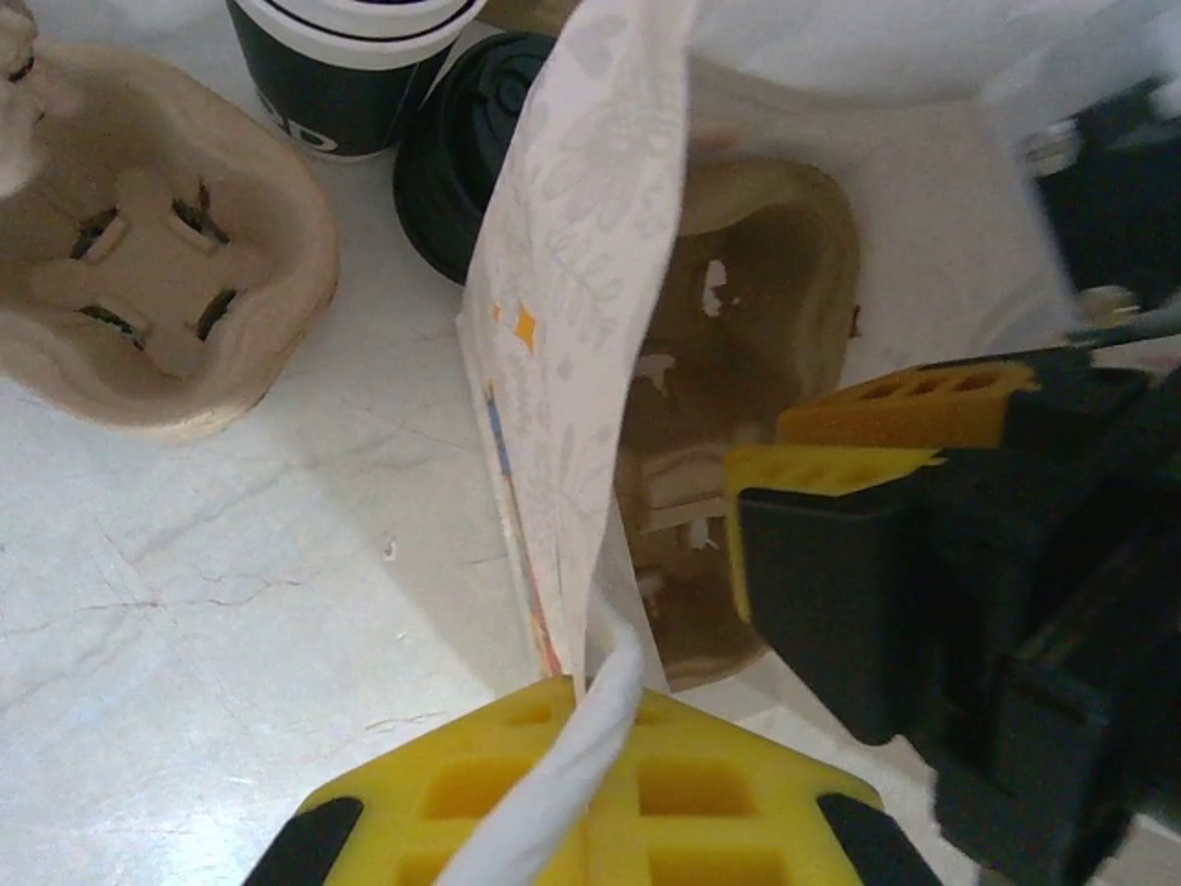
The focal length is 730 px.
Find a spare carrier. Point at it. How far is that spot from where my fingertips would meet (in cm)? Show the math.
Where the fingertips would meet: pixel (586, 719), depth ~ 9.3 cm
Spare carrier: pixel (148, 239), depth ~ 25.4 cm
Ahead = object depth - fingertip depth = 25.4 - 9.3 = 16.1 cm
Right of the fingertips ~ -15.3 cm
Down from the fingertips ~ -10.8 cm
Distance = sqrt(ahead**2 + right**2 + down**2) = sqrt(16.1**2 + (-15.3)**2 + (-10.8)**2) = 24.7 cm
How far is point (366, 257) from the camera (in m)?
0.306
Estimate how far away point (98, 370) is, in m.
0.217
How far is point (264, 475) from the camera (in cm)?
28.8
